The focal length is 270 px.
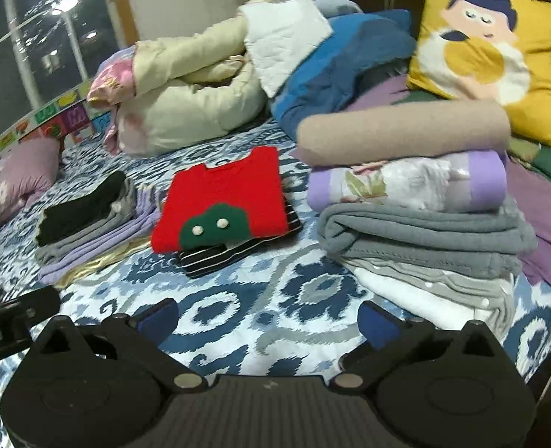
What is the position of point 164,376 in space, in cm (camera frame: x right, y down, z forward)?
(-2.7, 3.6, 5.5)

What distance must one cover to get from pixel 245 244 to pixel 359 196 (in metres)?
0.18

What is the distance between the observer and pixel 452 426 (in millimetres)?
34

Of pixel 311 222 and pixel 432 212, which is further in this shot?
pixel 311 222

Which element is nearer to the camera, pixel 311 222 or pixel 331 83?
pixel 311 222

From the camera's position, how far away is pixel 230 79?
749 millimetres

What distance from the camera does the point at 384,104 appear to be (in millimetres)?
512

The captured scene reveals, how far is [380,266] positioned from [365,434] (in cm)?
27.7

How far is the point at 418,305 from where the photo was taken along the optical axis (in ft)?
0.83

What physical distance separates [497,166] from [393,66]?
1.618 feet

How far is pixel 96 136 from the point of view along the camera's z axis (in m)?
1.37

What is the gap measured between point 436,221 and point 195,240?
0.934 feet

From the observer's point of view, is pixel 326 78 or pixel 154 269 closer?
pixel 154 269

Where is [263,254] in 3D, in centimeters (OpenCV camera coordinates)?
(-1.7, 4.3, 38.7)

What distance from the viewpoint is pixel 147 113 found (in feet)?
2.29

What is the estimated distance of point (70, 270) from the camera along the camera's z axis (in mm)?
395

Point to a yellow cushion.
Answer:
(489, 57)

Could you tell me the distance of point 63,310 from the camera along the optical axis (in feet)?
1.18
